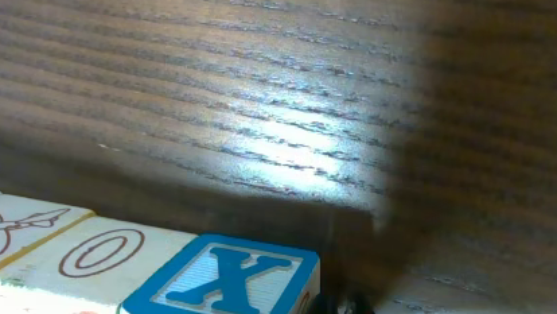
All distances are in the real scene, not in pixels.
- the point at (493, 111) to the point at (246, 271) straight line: 0.057 meters
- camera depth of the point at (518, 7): 0.067 meters
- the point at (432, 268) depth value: 0.086 meters
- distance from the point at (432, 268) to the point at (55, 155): 0.094 meters
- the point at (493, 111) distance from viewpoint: 0.073 meters
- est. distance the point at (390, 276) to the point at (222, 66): 0.056 meters
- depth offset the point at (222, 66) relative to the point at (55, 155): -0.026 meters
